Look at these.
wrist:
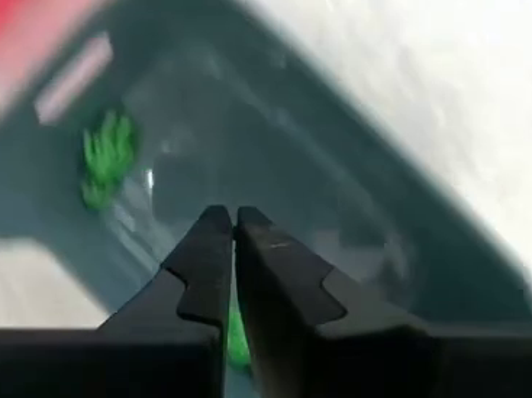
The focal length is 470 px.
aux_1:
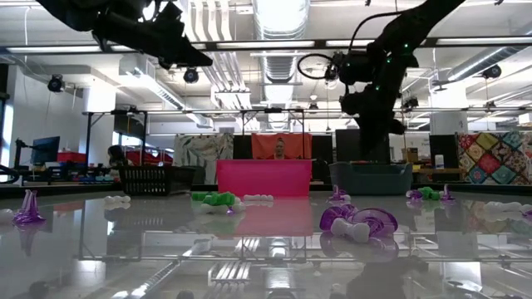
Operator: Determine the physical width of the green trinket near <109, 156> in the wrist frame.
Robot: 2.0 centimetres
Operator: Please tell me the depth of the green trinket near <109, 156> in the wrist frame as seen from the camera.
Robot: 18.3 centimetres
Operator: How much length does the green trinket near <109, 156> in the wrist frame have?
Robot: 3.9 centimetres
